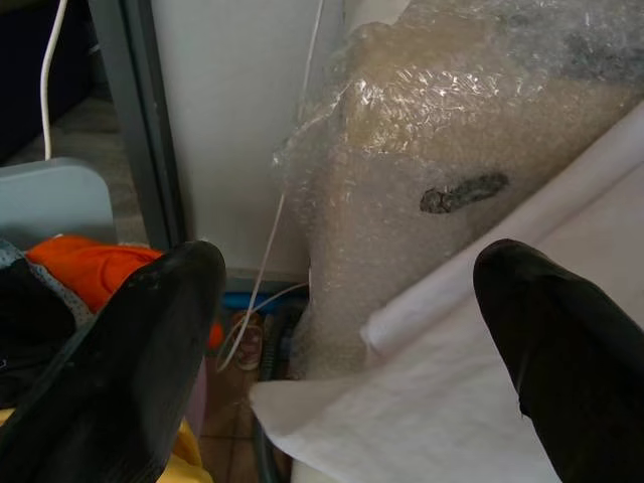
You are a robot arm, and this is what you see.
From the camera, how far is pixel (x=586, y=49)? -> approx. 227 mm
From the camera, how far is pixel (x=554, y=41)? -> approx. 228 mm
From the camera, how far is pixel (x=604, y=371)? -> approx. 61 mm
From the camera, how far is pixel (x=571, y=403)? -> approx. 68 mm
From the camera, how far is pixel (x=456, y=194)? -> approx. 267 mm
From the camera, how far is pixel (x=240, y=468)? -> approx. 847 mm
